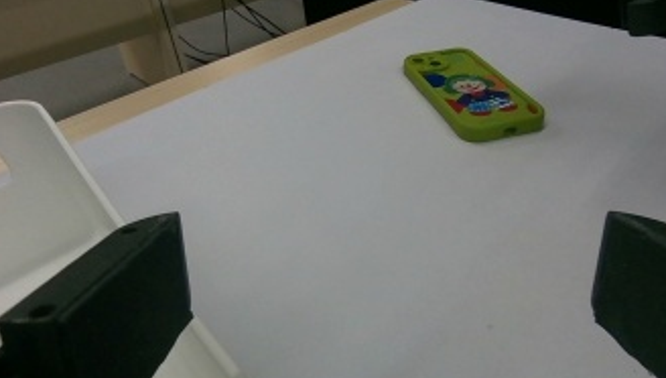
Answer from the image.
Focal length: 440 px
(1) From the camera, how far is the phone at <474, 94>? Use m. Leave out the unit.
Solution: 0.390
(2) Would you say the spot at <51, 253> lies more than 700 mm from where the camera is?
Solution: No.
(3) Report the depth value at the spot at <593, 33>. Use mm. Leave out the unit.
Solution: 504
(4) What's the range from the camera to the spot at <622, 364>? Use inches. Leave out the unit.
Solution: 7.8
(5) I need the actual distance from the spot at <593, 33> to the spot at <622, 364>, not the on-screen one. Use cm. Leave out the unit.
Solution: 43.9
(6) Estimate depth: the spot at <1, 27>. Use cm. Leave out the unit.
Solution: 135.0
